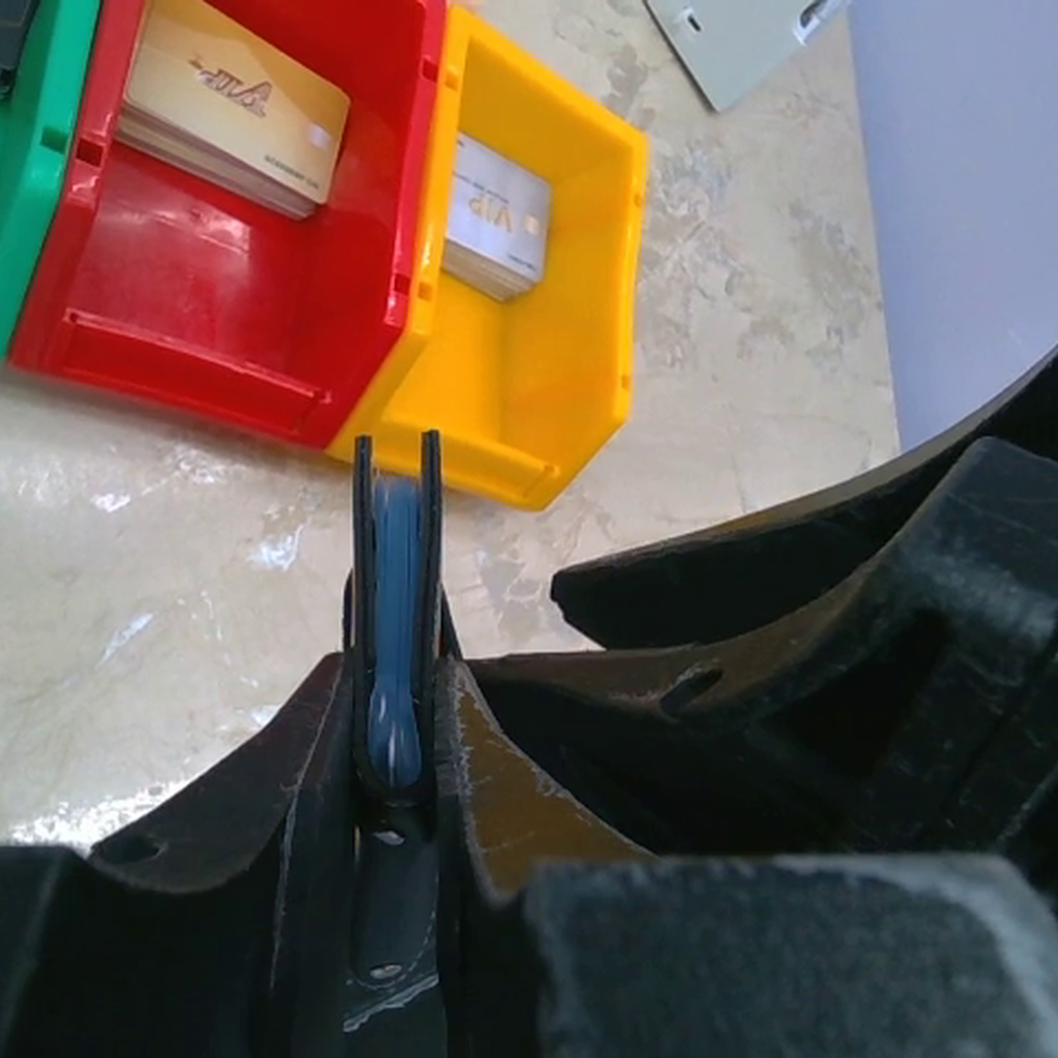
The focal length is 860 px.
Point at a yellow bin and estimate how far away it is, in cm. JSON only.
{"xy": [521, 380], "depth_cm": 43.2}
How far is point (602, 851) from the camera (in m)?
0.074
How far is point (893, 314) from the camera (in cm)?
70.1
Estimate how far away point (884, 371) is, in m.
0.685
